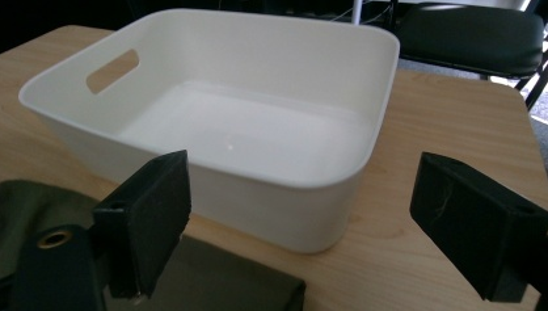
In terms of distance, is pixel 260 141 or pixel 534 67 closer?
pixel 260 141

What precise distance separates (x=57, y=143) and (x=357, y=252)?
0.341 m

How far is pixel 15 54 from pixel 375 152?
2.083 feet

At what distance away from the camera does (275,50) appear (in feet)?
1.024

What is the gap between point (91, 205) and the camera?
0.236 metres

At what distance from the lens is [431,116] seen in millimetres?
314

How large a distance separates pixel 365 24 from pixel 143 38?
186.0 cm

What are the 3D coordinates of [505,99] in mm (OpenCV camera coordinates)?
(268, -65, 329)

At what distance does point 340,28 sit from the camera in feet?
0.892

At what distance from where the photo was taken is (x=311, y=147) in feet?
0.945

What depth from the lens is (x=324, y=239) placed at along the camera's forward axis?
0.635 ft

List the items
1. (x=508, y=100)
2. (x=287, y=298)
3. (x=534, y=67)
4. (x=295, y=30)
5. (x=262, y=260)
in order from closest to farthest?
(x=287, y=298) → (x=262, y=260) → (x=295, y=30) → (x=508, y=100) → (x=534, y=67)

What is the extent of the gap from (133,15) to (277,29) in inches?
55.32

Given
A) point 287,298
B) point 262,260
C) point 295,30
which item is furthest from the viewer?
point 295,30

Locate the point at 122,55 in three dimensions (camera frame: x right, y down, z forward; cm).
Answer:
(-25.3, -16.7, 47.1)

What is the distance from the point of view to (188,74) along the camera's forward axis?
0.377 metres

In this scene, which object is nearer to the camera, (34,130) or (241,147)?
(241,147)

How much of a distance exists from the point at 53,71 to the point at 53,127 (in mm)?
62

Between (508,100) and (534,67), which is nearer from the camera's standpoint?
(508,100)

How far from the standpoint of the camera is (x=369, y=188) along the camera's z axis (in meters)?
0.251

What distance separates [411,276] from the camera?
19.7 centimetres

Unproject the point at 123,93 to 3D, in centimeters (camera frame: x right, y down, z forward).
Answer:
(-16.5, -6.8, 31.1)

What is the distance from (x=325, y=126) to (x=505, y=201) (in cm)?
24.8
